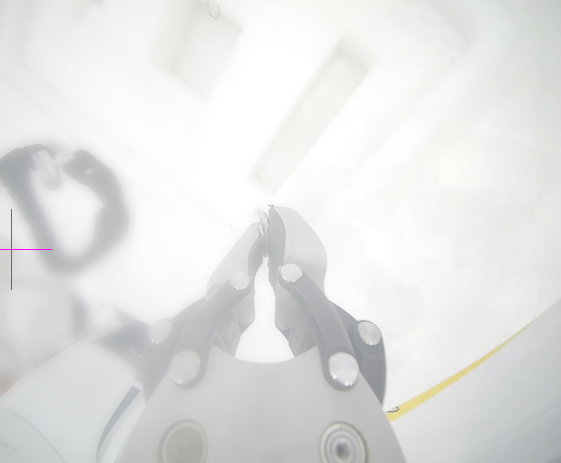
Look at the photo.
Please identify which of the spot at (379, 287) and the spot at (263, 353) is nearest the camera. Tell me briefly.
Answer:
It's the spot at (379, 287).
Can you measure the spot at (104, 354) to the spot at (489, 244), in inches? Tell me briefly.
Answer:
Estimated: 26.5 in.
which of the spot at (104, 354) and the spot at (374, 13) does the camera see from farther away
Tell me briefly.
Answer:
The spot at (104, 354) sits farther back.
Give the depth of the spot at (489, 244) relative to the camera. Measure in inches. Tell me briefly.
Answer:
That's 6.3 in.
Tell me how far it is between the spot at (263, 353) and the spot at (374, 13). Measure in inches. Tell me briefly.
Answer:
Close to 14.4 in.
